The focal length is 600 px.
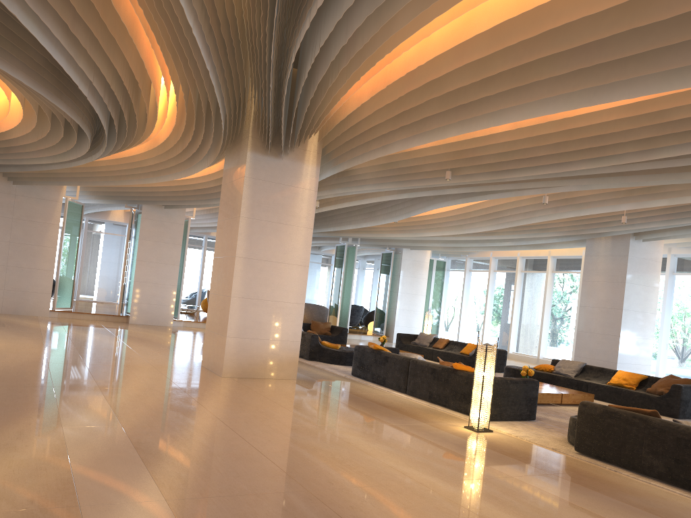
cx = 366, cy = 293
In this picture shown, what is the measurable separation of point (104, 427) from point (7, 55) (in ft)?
14.0

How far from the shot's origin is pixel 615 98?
218 inches

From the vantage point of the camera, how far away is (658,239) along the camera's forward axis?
44.3 feet

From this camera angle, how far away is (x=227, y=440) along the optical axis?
5.47 metres

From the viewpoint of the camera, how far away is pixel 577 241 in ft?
52.4

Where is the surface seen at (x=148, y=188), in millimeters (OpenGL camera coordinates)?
(-5949, 2875, -16373)

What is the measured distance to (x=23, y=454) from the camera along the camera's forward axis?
4.42 metres

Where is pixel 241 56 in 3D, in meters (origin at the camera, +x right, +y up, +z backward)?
(-1.45, 2.76, -6.98)

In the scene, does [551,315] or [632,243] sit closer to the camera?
[632,243]

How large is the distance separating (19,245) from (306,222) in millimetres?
10721

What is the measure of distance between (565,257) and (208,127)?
12550 millimetres

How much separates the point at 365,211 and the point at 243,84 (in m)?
8.12

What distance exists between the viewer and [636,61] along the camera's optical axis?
5.16 m

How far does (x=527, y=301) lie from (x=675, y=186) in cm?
1089

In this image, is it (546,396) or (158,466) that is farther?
(546,396)

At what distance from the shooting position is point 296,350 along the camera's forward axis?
982cm

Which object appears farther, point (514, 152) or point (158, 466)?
point (514, 152)

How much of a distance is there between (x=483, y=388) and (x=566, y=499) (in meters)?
2.64

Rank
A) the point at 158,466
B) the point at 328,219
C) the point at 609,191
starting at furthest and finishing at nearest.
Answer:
the point at 328,219 → the point at 609,191 → the point at 158,466

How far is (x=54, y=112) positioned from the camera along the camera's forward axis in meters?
8.84

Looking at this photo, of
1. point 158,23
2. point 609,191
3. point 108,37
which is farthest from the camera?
point 609,191

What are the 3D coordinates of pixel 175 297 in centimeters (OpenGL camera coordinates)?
(-580, -13, -1817)

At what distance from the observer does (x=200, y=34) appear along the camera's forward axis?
5.31m
